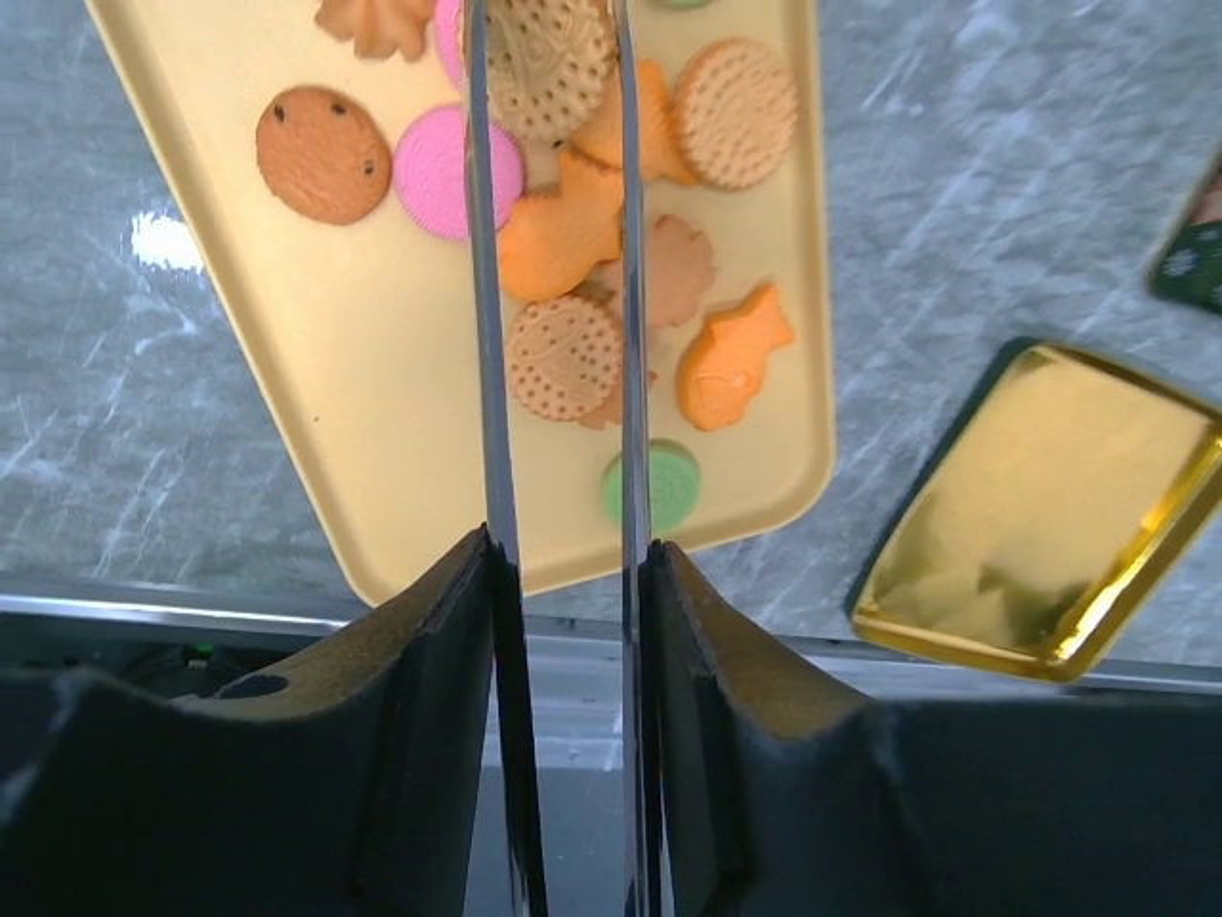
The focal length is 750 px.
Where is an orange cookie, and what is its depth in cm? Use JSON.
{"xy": [736, 96], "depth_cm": 25.4}
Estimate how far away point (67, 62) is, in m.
0.230
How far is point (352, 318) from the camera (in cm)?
27.9
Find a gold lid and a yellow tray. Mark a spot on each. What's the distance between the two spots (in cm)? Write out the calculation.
Gold lid: at (1079, 478), depth ≈ 38.7 cm
Yellow tray: at (354, 316), depth ≈ 27.8 cm
Gap across the image ≈ 34.7 cm
Depth gap = 38.7 - 27.8 = 10.9 cm
Straight-line distance = √(gap across the image² + depth gap²) = √(34.7² + 10.9²) = 36.4 cm
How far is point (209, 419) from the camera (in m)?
0.290
